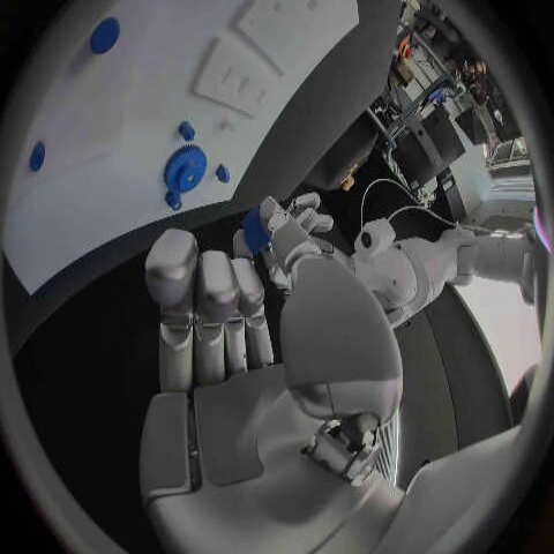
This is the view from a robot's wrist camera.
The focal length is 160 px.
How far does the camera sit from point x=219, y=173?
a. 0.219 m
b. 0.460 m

a

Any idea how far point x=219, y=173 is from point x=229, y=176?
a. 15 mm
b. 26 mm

a

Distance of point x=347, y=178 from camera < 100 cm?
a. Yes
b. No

b

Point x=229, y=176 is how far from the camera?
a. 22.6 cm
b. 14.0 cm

a

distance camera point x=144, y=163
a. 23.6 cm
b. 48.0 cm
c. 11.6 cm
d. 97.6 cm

c

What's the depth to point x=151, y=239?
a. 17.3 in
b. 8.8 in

b

